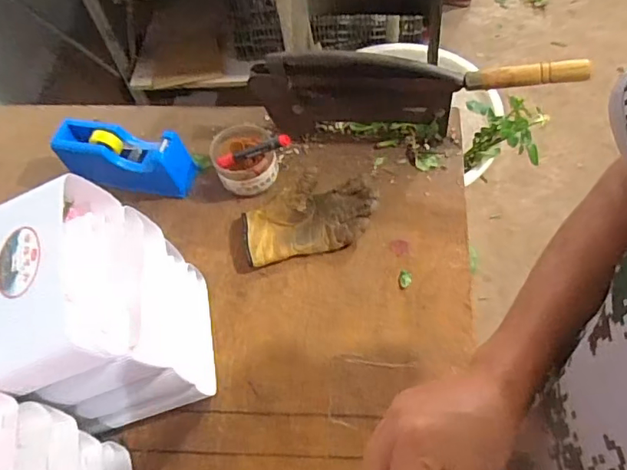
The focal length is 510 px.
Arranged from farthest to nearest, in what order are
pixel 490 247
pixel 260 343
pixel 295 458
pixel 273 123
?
pixel 490 247, pixel 273 123, pixel 260 343, pixel 295 458

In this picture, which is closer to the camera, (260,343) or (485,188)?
(260,343)

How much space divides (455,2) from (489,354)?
1934mm

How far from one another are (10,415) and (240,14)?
48.91 inches

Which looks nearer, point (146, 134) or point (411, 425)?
point (411, 425)

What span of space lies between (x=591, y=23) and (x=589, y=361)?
196.1 centimetres

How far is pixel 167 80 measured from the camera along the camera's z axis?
5.170 feet

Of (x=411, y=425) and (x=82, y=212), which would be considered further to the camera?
(x=82, y=212)

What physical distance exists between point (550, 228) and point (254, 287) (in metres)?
1.11

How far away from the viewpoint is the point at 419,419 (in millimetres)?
343

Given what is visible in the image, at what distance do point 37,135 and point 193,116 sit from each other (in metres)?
0.27

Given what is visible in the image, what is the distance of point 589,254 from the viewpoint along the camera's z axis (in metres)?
0.39

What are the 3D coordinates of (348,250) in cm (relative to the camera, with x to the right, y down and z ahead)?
(5.5, 2.3, 77.1)

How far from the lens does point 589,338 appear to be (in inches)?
12.31

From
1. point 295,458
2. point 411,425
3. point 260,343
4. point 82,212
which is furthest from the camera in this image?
point 260,343

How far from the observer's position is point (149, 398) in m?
0.61

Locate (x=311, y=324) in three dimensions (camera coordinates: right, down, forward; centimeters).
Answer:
(-0.2, 12.6, 72.6)

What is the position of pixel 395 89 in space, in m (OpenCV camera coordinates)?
(0.129, -0.227, 0.792)

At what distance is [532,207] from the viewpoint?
1.55m

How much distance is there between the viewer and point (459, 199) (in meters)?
0.80

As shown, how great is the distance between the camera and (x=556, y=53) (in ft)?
5.95

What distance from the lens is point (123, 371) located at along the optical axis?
0.52 metres
